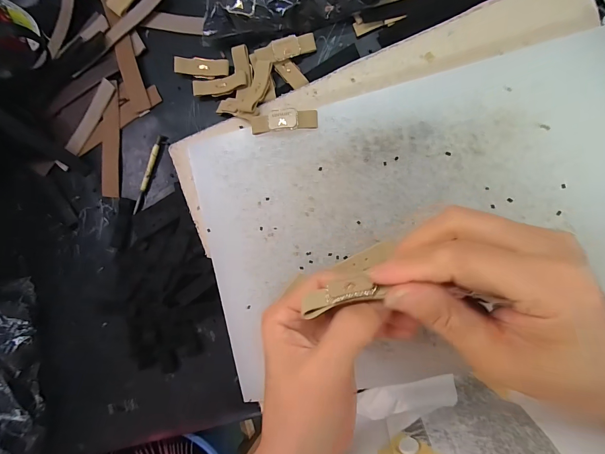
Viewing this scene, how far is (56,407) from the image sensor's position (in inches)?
14.91

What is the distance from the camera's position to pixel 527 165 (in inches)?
9.21

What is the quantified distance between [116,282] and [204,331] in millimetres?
117

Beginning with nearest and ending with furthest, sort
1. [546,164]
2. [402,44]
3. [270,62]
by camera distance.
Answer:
[546,164] < [402,44] < [270,62]

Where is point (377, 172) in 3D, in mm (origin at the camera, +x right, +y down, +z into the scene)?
(65, -47, 252)

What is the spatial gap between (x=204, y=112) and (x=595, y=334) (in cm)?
35.0

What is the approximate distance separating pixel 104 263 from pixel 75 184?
0.333ft

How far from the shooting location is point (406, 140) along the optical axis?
0.247 m

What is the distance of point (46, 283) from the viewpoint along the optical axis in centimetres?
36.0

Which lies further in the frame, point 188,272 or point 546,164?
point 188,272

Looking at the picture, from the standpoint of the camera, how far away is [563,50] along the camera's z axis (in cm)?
22.3

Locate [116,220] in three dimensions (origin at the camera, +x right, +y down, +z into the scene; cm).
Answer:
(-22.0, -0.7, 34.4)

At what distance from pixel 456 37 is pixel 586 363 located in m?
0.262

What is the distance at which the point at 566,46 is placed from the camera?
222 millimetres

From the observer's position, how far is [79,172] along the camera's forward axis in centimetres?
34.6

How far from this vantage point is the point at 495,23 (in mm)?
249

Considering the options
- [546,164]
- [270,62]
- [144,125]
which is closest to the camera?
[546,164]

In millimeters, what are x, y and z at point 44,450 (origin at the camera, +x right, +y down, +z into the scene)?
(-331, 286, 373)

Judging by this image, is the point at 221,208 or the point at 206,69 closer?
the point at 221,208

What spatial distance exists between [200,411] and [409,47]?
0.450m

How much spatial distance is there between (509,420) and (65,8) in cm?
56.3

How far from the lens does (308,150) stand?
0.261 metres
